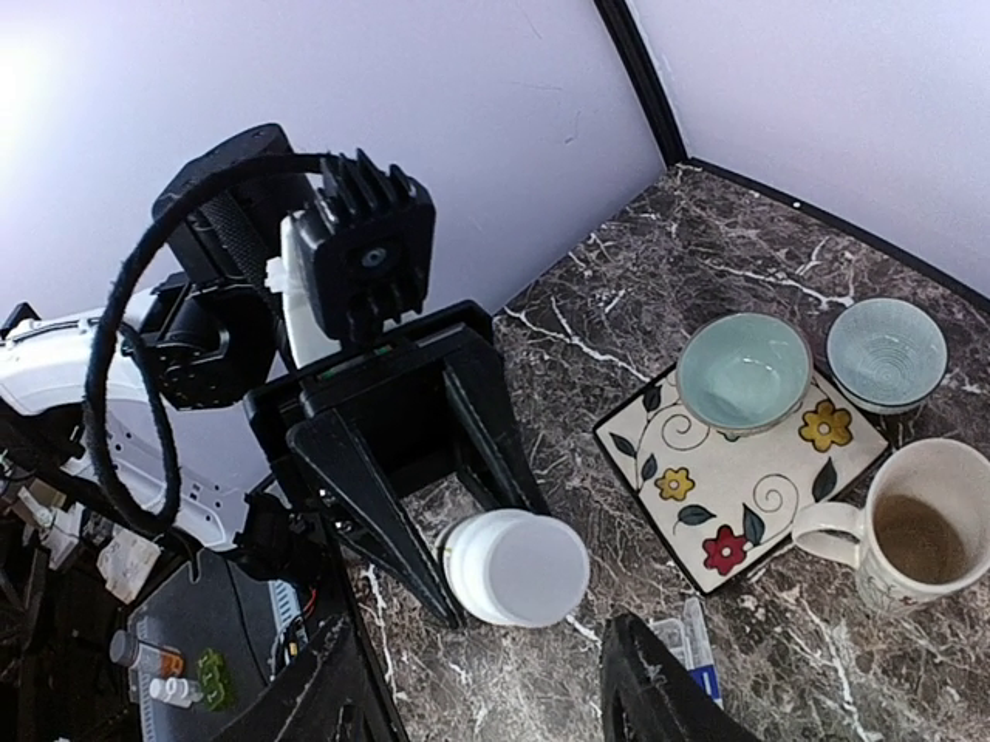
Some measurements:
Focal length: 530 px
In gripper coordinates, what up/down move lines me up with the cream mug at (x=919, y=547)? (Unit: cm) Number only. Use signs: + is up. -16.1
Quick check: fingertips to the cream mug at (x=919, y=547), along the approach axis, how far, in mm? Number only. 147
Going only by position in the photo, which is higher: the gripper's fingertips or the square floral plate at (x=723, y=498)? the square floral plate at (x=723, y=498)
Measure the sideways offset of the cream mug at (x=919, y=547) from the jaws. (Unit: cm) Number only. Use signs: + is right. 33.6
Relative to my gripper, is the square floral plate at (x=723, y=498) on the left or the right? right
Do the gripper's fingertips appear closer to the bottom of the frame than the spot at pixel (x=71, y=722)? no
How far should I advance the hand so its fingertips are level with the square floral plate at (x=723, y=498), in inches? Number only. 10.5
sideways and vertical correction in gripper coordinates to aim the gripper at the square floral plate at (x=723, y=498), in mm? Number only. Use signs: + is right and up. [206, -189]
